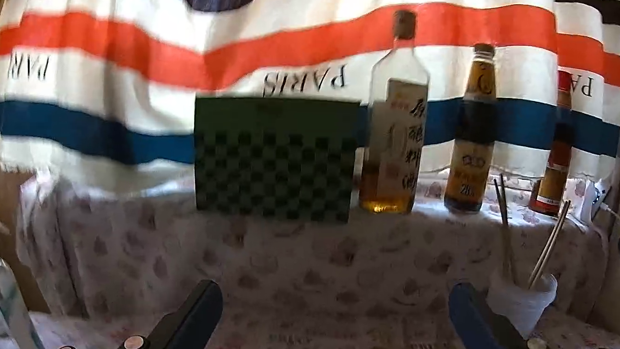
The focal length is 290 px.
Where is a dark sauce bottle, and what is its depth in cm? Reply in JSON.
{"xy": [472, 143], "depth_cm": 35.0}
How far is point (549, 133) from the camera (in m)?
0.309
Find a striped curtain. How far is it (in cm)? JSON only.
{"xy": [288, 8], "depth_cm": 29.6}
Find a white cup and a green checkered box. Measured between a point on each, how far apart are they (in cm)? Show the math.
White cup: at (523, 301), depth ≈ 26.0 cm
Green checkered box: at (279, 161), depth ≈ 28.5 cm
Offset in the image plane ≈ 31.3 cm
Depth offset = 28.5 - 26.0 = 2.5 cm
Straight-line distance = sqrt(offset in the image plane^2 + depth offset^2) = sqrt(31.3^2 + 2.5^2) = 31.4 cm
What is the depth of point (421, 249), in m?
0.347
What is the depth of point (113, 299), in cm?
34.8
